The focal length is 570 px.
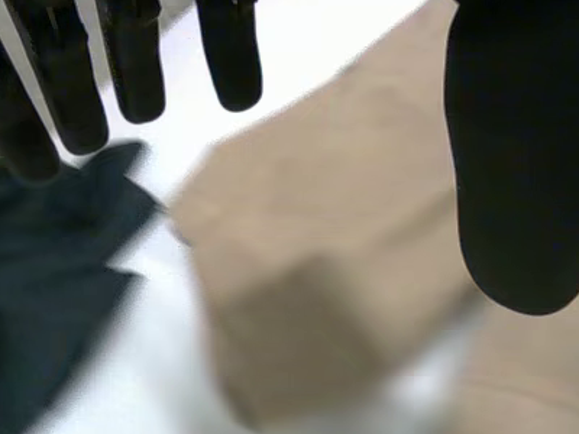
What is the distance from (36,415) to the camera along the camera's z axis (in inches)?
12.58

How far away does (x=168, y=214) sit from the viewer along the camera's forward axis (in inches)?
16.33

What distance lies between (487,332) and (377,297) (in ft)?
0.178

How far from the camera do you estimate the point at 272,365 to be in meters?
0.289

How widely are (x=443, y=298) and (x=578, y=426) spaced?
78 mm

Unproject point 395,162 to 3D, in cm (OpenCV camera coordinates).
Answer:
(6.2, -3.1, 34.6)

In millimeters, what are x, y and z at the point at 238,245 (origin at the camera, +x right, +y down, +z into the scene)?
(-33, 18, 355)

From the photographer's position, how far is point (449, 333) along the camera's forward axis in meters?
0.266

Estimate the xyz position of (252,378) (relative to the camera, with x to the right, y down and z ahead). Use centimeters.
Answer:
(-1.9, 8.4, 28.8)

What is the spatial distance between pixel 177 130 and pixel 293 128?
0.136m

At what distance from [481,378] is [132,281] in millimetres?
232

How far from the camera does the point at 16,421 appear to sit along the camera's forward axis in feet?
1.051

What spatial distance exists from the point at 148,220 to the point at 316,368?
0.649 ft

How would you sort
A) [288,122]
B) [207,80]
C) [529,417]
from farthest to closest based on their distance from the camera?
[207,80], [288,122], [529,417]

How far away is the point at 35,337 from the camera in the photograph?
13.16 inches

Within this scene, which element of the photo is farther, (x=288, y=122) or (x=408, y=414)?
(x=288, y=122)

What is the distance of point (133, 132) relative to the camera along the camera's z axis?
53.7 centimetres

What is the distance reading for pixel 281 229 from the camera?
34.9 cm

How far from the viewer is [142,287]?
371mm

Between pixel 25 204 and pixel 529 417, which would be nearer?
pixel 529 417

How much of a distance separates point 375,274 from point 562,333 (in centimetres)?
9.0

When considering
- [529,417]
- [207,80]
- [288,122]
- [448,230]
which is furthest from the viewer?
[207,80]

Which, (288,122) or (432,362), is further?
(288,122)
